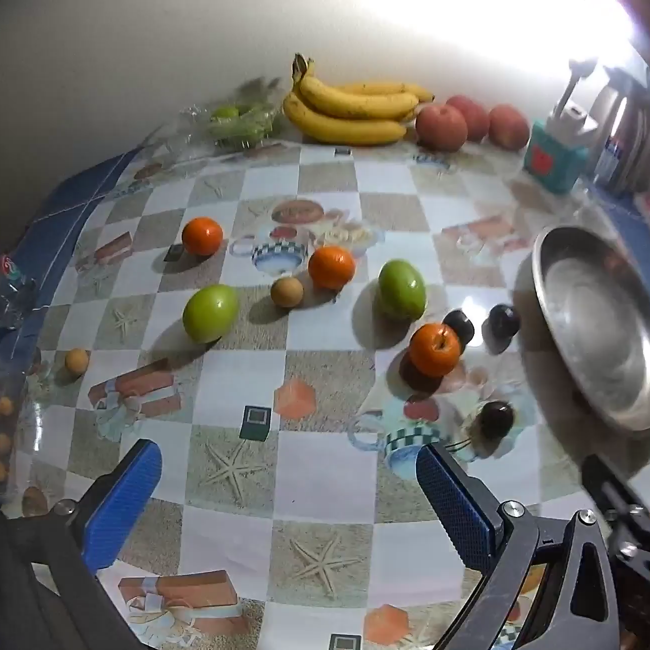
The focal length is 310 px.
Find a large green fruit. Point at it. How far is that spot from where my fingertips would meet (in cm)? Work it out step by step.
Where the fingertips would meet: pixel (285, 432), depth ≈ 13.1 cm
Large green fruit: pixel (210, 312), depth ≈ 21.6 cm
Forward = object depth − fingertip depth = 21.6 − 13.1 = 8.5 cm
Right of the fingertips ≈ -5.5 cm
Down from the fingertips ≈ -6.3 cm
Total distance = √(forward² + right² + down²) = √(8.5² + (-5.5)² + (-6.3)²) = 11.9 cm
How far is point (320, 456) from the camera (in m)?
0.193
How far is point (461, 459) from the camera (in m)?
0.176
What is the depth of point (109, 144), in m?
0.444
